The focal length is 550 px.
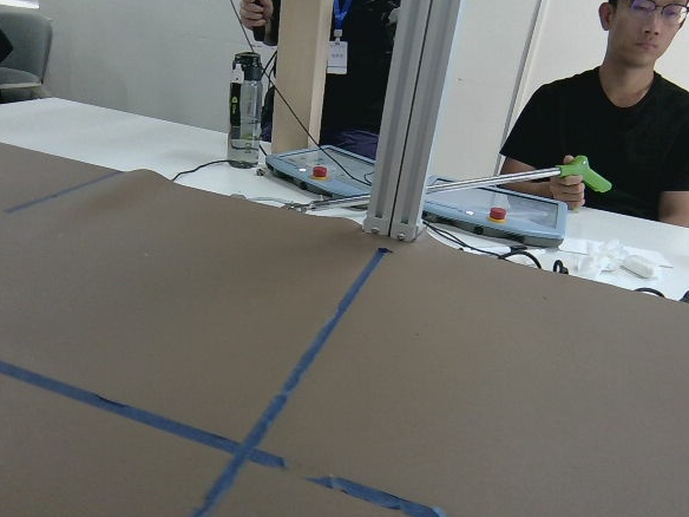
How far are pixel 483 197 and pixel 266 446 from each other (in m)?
0.875

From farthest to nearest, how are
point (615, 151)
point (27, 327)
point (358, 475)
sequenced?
point (615, 151)
point (27, 327)
point (358, 475)

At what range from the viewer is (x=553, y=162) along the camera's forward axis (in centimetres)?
144.7

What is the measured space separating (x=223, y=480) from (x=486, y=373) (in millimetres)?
227

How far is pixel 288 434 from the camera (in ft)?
1.153

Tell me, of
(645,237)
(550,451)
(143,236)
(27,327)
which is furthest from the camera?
(645,237)

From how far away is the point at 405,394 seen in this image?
0.404 metres

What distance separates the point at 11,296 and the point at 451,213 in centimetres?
74.0

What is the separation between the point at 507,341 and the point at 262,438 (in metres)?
0.249

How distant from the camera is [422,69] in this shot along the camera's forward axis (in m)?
0.572

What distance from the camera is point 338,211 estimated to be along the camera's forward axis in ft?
3.372

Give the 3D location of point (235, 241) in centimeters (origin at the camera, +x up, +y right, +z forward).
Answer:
(1.9, -12.2, 61.4)

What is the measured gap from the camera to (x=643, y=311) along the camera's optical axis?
577 millimetres

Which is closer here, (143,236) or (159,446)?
(159,446)

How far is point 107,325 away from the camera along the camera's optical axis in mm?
439

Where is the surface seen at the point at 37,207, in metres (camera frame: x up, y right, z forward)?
(0.059, -0.352, 0.632)

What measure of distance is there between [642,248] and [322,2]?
0.847 metres

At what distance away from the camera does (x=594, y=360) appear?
47.8 centimetres

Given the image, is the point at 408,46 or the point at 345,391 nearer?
the point at 345,391

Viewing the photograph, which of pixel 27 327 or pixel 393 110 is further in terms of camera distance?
pixel 393 110

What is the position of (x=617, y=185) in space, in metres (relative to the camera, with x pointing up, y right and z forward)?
(0.188, 0.706, 1.399)

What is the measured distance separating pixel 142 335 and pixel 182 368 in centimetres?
5.4

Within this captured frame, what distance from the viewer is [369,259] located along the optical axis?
0.612 meters
